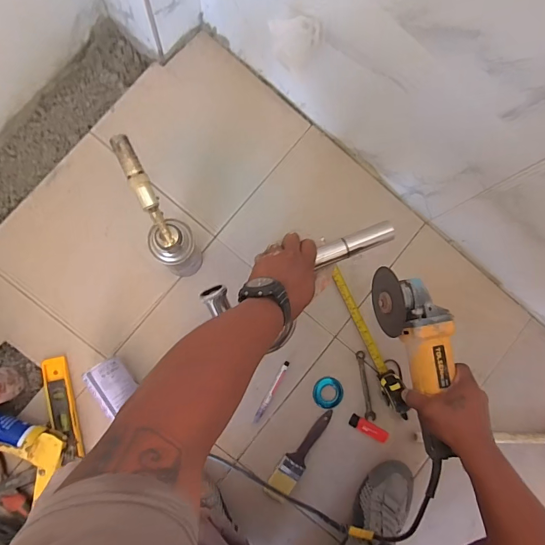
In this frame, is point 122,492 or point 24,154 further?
point 24,154

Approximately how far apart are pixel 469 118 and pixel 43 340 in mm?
772

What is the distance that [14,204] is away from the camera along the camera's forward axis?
0.724 metres

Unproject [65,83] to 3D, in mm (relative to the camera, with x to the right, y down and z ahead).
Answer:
(-390, -352, 770)

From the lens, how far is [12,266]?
690mm

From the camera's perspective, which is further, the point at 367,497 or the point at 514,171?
the point at 367,497

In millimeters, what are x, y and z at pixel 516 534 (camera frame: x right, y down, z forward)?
(257, 277, 367)

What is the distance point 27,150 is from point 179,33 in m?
0.357

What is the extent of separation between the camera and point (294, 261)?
0.527 meters

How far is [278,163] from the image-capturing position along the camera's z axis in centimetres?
77.7

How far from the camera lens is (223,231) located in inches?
29.31

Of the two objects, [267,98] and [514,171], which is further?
[267,98]

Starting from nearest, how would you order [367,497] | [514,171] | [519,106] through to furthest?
[519,106], [514,171], [367,497]

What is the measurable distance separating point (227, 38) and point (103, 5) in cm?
22.1

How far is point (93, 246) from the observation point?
0.706 meters

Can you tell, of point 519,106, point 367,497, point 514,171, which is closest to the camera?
point 519,106

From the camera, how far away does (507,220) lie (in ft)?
2.048

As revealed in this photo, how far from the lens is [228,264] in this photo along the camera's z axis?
729 mm

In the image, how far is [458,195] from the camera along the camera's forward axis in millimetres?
659

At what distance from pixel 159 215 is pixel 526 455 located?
0.851 metres

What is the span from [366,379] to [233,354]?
0.440 metres

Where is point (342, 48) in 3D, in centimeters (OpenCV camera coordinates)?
(10.3, -32.1, 58.6)

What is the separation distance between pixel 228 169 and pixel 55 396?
524 millimetres
